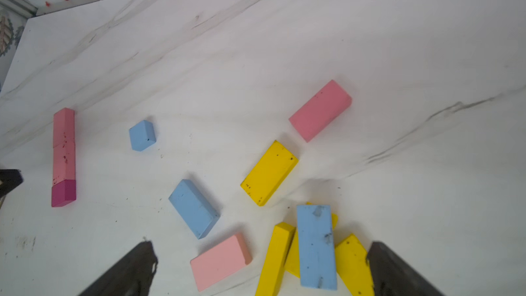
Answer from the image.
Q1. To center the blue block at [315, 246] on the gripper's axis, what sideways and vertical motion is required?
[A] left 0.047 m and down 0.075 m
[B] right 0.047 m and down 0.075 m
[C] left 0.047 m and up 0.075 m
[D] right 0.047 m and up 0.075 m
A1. [B] right 0.047 m and down 0.075 m

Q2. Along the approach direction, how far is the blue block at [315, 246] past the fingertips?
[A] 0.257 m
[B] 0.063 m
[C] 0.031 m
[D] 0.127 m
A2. [B] 0.063 m

